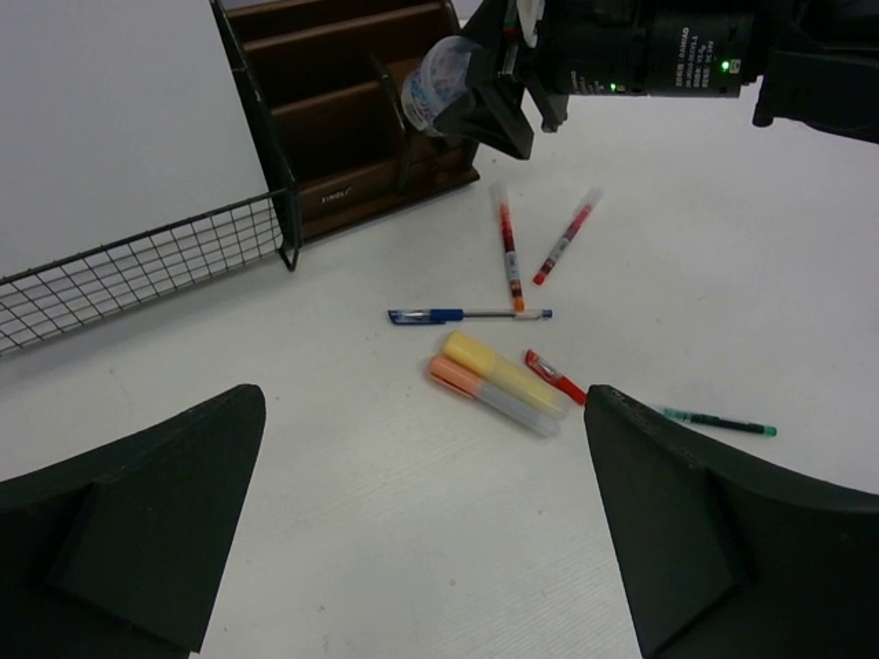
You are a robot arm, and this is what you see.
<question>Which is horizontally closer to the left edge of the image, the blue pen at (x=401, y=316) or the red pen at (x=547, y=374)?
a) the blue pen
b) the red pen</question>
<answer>a</answer>
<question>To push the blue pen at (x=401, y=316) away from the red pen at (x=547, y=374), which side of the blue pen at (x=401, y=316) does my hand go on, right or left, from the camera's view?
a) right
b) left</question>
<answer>a</answer>
